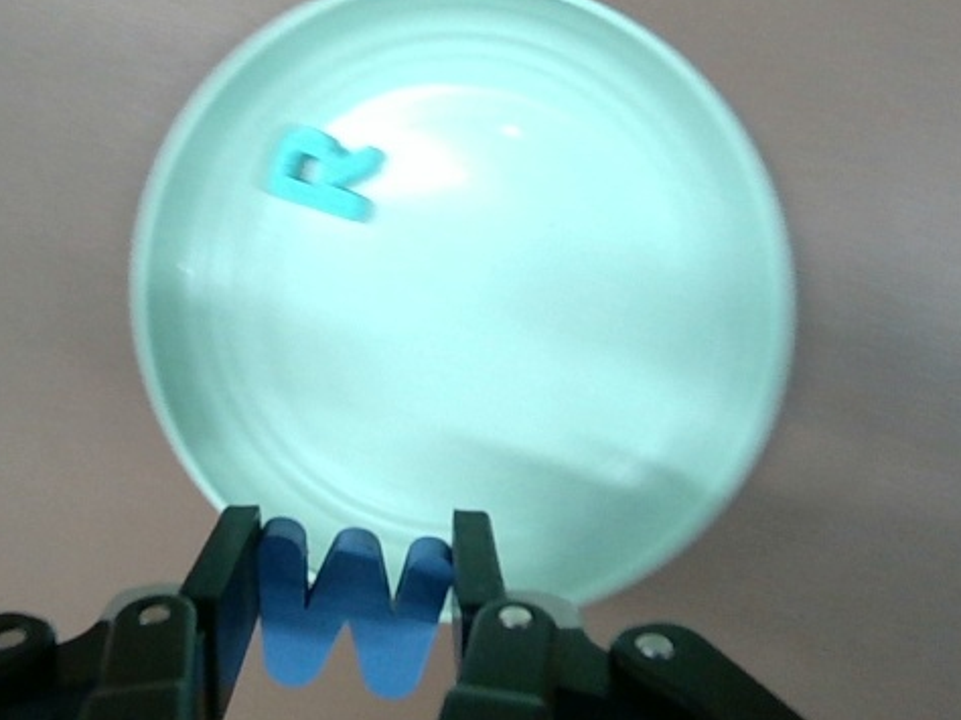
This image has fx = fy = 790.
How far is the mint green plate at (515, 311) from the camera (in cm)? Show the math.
Physical span ≈ 20.1 cm
Edges: (135, 230), (792, 323)
Span in pixels = √((792 − 135)² + (323 − 230)²) = 664 px
Distance from the camera = focal length × physical span ÷ span in pixels = 790 × 20.1 ÷ 664 = 23.9 cm
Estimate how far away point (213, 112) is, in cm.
24.9
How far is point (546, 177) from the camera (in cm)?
25.0
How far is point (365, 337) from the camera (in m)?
0.266
